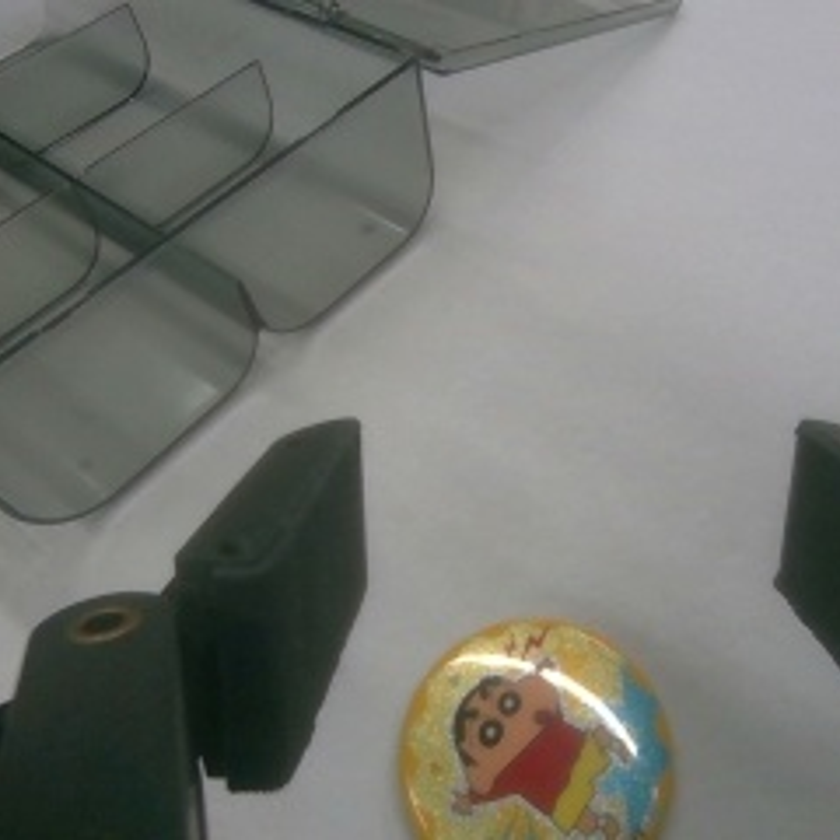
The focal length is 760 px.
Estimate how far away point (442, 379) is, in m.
0.174
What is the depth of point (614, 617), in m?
0.142
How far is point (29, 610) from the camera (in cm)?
14.8
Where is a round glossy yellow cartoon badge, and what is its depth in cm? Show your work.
Pixel: (533, 726)
Edge pixels: (404, 729), (666, 729)
Size in the image = 666 − 404 = 262 px
Actual size ≈ 4.4 cm
Depth = focal length × actual size ÷ size in the image = 760 × 4.4 ÷ 262 = 12.8 cm
